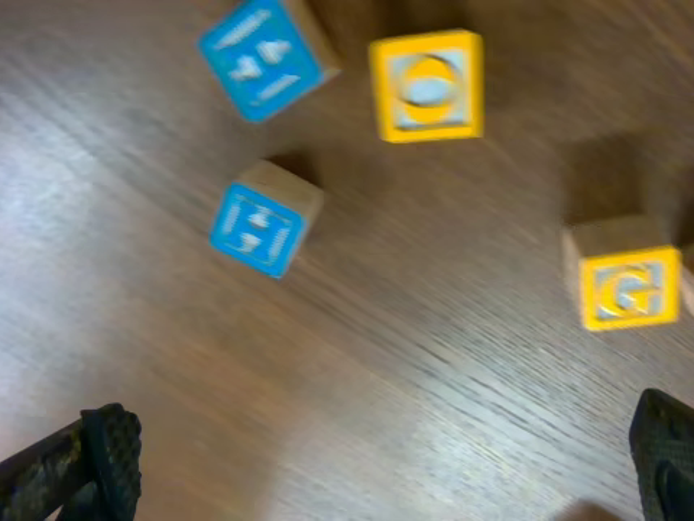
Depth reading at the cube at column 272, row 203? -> 16.8 cm
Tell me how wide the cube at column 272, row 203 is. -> 3.2 cm
